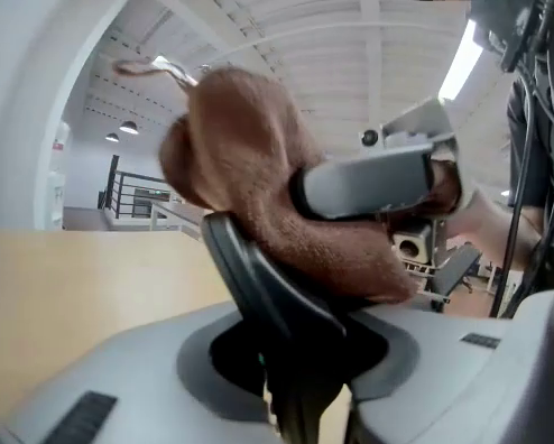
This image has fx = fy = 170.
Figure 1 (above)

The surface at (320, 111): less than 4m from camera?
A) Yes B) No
A
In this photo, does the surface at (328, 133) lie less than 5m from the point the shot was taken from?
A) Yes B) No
A
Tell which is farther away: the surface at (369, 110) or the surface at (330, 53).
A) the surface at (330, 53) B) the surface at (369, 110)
B
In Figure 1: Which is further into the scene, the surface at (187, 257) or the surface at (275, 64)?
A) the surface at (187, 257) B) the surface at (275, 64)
B
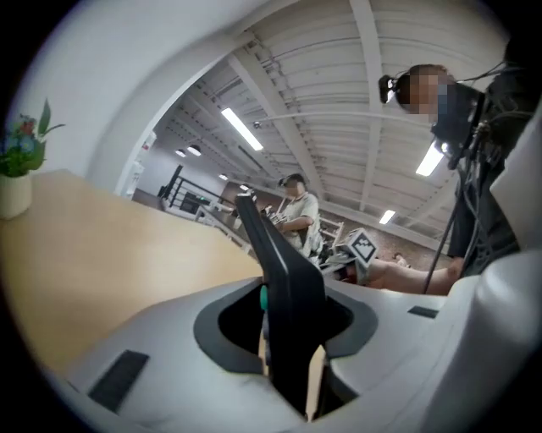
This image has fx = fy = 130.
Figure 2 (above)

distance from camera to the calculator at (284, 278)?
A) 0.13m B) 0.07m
B
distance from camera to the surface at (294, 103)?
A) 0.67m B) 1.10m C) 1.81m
C
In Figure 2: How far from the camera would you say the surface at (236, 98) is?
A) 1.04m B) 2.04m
B
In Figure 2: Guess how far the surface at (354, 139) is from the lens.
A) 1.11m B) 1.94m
B
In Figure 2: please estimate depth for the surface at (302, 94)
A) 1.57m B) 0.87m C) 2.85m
A
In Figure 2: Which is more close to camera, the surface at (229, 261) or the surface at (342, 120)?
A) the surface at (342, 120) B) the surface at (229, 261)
B
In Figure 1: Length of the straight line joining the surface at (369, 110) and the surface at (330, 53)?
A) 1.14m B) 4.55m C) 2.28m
A
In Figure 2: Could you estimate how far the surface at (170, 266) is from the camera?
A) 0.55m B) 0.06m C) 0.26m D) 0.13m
C
